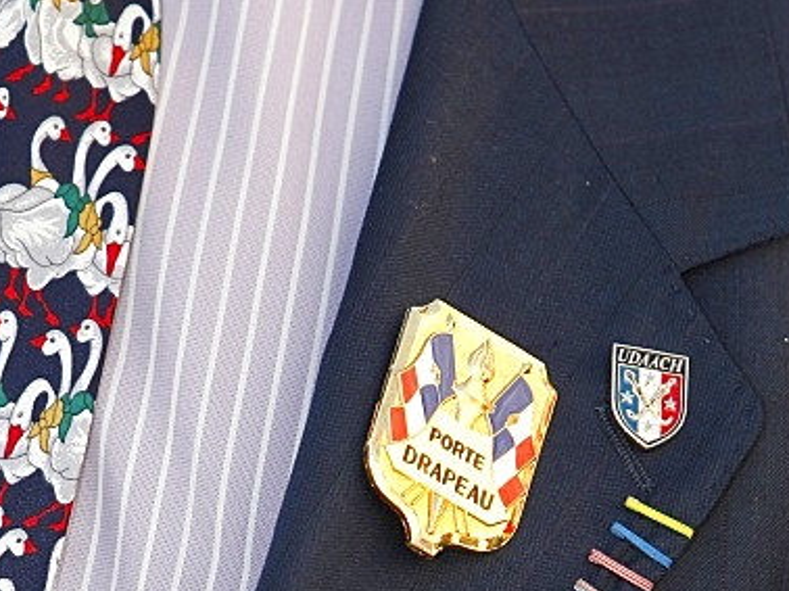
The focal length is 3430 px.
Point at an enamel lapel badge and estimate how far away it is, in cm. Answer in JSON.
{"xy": [458, 431], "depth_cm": 82.0}
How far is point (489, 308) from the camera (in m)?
0.835
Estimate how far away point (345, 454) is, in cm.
81.9
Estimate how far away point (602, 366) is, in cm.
83.5
